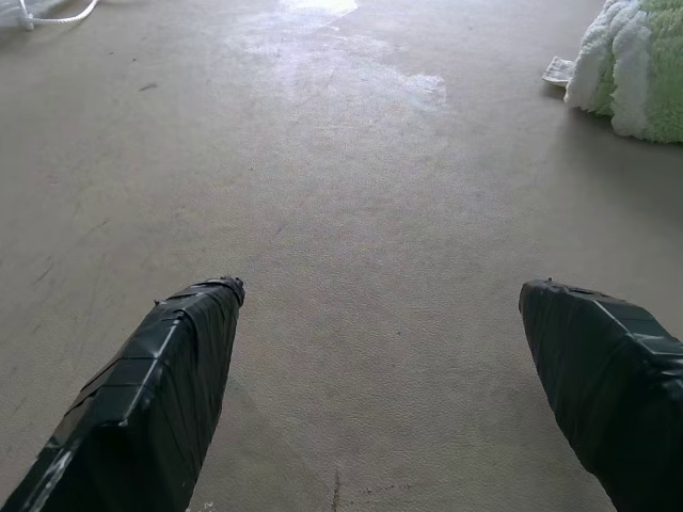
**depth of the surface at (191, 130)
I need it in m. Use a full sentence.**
Along the camera's viewing axis, the surface at (191, 130) is 0.196 m out.

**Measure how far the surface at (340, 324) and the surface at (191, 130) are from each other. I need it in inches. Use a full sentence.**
As the crow flies, the surface at (340, 324) to the surface at (191, 130) is 5.0 in.

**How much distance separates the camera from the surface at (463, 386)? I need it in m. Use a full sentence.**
In camera coordinates, the surface at (463, 386) has a depth of 0.109 m.

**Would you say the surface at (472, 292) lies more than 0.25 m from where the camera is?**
no

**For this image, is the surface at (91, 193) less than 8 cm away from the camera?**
no

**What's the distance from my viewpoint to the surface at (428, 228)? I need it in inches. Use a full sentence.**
The camera is separated from the surface at (428, 228) by 5.9 in.

